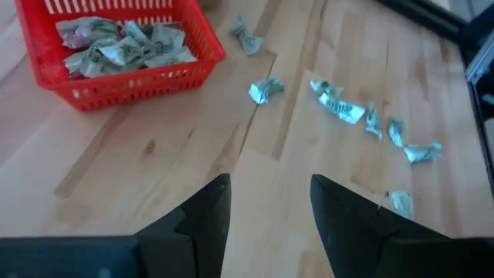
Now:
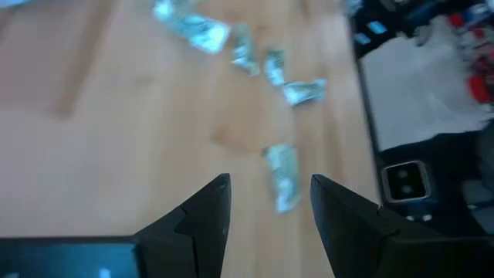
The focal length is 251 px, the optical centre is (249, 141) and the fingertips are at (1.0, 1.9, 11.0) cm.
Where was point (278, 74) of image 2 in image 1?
[398, 138]
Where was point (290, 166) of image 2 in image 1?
[407, 209]
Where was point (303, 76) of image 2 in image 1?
[420, 140]
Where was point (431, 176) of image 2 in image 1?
out of view
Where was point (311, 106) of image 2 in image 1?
[428, 165]
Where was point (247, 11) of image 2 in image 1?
[372, 92]
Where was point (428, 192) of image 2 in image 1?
out of view
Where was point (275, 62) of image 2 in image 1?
[396, 129]
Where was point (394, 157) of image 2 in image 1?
out of view
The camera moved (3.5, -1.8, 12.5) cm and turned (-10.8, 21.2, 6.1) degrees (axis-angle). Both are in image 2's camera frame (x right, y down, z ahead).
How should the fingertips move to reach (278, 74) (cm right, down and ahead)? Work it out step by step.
In image 1: (398, 138)
Lens distortion: small, but the shift is too small to rely on once the turn is undone
Depth ≈ 25.6 cm
Right of the camera = (x - centre x) · depth / focal length = (278 - 249) · 25.6 / 251 = 3.0 cm
Down from the camera = (y - centre y) · depth / focal length = (74 - 141) · 25.6 / 251 = -6.8 cm
Offset = (right, down, depth) - fingertips = (3.0, -6.8, 25.6) - (1.0, 1.9, 11.0) = (2.0, -8.7, 14.6) cm
If I closed now, would that point be between the fingertips? no
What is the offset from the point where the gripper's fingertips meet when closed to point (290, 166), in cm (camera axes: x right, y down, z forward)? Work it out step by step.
In image 1: (407, 209)
Lens distortion: small
Without the rotation = (407, 209) rotated by (10.8, -21.2, -6.1) degrees = (298, 144)
Disparity in y = 144 - 166 = -22 px
Pixels from centre = 144 - 141 = 3 px
Depth = (focal length · move down - pixels from centre · move ahead) / disparity = (251 · (-1.8) - 3 · 12.5) / (-22) = (-451.8 - 37.5) / (-22) = -489.3 / (-22) = 22.2 cm
Right of the camera = (x - centre x) · depth / focal length = (290 - 249) · 22.2 / 251 = 3.6 cm
Down from the camera = (y - centre y) · depth / focal length = (166 - 141) · 22.2 / 251 = 2.2 cm
Offset = (right, down, depth) - fingertips = (3.6, 2.2, 22.2) - (1.0, 1.9, 11.0) = (2.6, 0.3, 11.2) cm
If I closed now, would that point be between the fingertips? no
